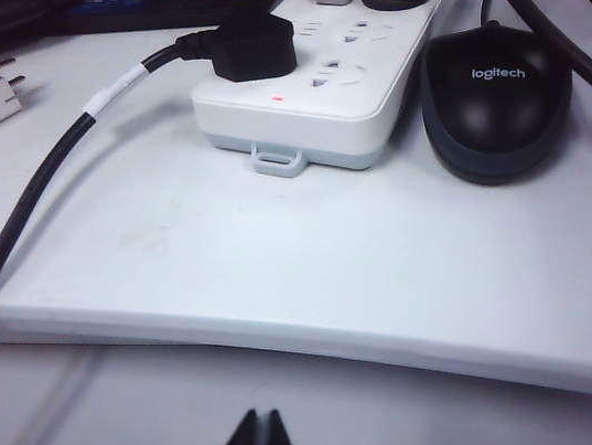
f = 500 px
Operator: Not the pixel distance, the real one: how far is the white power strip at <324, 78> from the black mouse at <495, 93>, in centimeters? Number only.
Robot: 7.1
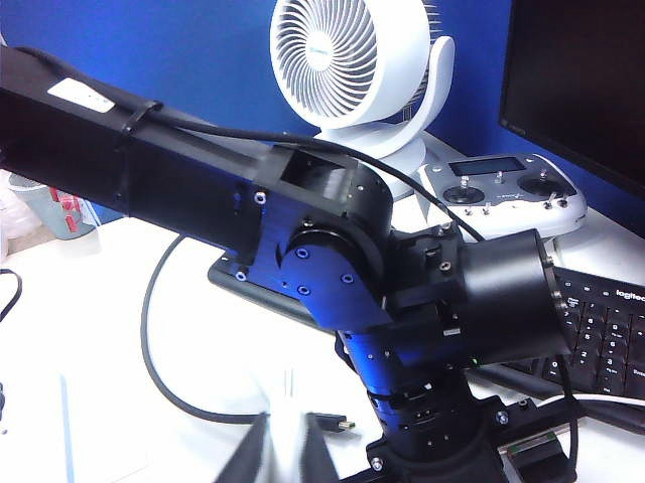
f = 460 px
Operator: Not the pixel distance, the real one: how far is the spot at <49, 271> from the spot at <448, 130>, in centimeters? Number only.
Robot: 65.8
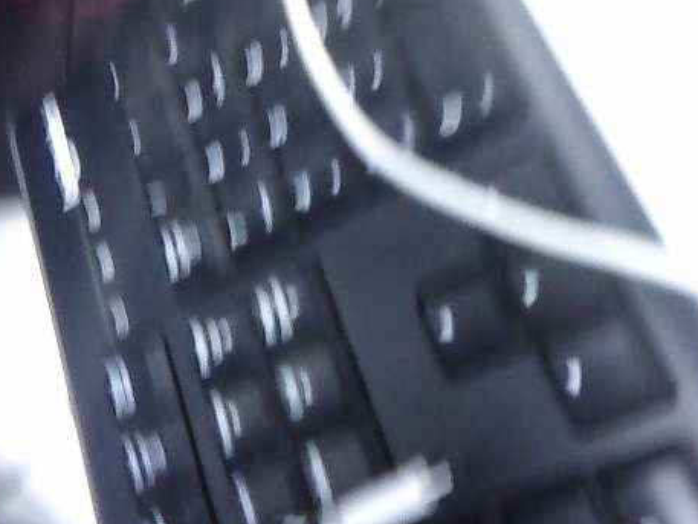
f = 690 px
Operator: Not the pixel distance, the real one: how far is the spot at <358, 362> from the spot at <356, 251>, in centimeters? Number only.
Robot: 2.5
